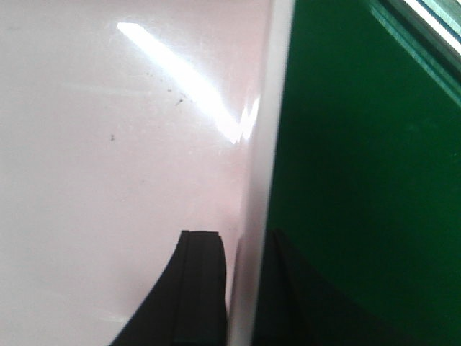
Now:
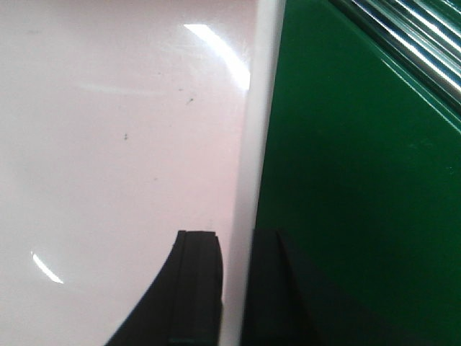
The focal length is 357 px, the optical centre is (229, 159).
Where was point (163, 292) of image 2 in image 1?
on the gripper
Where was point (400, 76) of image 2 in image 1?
[402, 44]
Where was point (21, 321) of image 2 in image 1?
out of view
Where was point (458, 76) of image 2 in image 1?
out of view
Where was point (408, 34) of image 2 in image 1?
out of view
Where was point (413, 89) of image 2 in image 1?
[417, 60]
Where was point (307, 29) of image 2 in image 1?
out of view
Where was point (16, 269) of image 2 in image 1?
out of view
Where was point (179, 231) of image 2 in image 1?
on the gripper
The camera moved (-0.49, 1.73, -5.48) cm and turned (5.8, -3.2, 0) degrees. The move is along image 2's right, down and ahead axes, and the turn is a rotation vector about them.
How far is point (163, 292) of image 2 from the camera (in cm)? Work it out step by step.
Same point in image 1: it moves with the camera, so can't triangulate
Estimated depth: about 8.0 cm
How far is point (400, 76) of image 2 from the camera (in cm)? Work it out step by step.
Same point in image 1: (402, 44)
Lens distortion: small
Without the rotation = (402, 44) rotated by (-5.8, 3.2, 0) degrees = (422, 80)
Disparity in x = 422 - 400 = 22 px
Pixels from centre = 422 - 229 = 193 px
Depth = (focal length * move right - pixels from centre * move ahead) / disparity = (357 * (-0.49) - 193 * (-5.48)) / 22 = (-174.93 - (-1057.64)) / 22 = 882.71 / 22 = 40.1 cm
